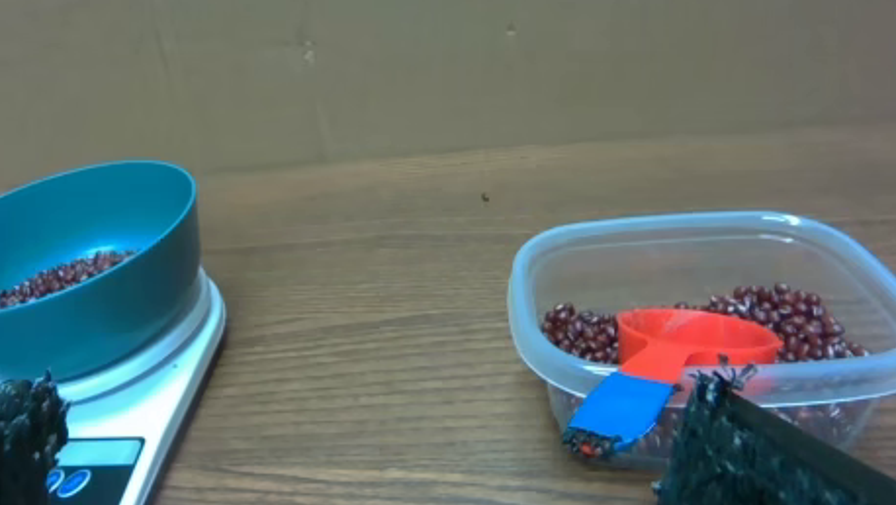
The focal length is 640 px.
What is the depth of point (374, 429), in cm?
32.9
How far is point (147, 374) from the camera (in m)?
0.35
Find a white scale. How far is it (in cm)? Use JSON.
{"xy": [130, 400], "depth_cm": 34.1}
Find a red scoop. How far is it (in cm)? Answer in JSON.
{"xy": [720, 333], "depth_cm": 27.6}
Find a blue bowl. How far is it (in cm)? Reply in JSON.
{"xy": [120, 204], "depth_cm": 44.0}
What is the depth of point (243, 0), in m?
0.60
